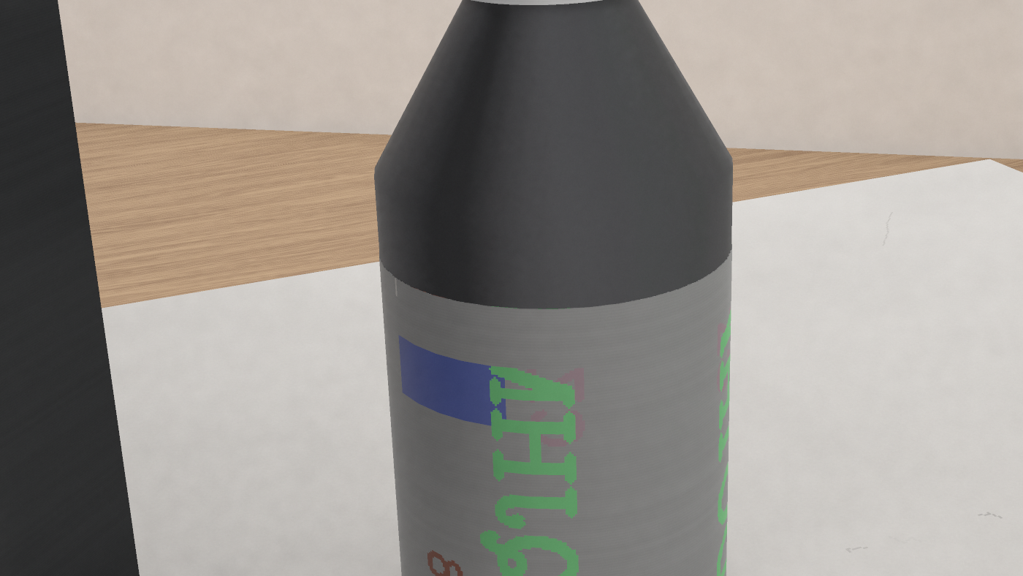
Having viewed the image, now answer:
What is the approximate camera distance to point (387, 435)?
0.37 m

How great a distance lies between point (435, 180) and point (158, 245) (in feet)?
7.64

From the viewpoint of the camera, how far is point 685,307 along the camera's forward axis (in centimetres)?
23.5

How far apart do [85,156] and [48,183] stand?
113.15 inches

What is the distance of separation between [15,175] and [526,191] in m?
0.07

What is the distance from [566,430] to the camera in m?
0.23

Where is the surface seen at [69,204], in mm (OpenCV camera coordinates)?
(-62, -12, 219)

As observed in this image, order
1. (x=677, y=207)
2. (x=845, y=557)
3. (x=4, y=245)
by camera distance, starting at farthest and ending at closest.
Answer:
(x=845, y=557), (x=677, y=207), (x=4, y=245)

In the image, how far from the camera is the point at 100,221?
8.576ft

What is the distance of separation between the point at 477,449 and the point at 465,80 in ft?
0.18

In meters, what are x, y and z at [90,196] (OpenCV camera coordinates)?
(-0.738, -0.161, 2.743)

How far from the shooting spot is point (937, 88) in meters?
2.75

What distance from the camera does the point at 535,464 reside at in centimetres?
23.7

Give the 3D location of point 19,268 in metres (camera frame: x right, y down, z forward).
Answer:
(-0.066, -0.003, 0.210)

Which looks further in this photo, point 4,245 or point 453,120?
point 453,120

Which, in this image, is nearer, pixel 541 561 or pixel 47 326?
pixel 47 326

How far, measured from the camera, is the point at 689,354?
239 millimetres

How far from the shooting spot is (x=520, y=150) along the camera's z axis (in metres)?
0.23

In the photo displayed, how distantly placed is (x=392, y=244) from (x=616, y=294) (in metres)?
0.04

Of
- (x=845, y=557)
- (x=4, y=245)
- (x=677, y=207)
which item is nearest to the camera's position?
(x=4, y=245)

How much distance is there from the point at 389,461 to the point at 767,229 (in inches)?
7.26

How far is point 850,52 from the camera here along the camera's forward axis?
2761 millimetres
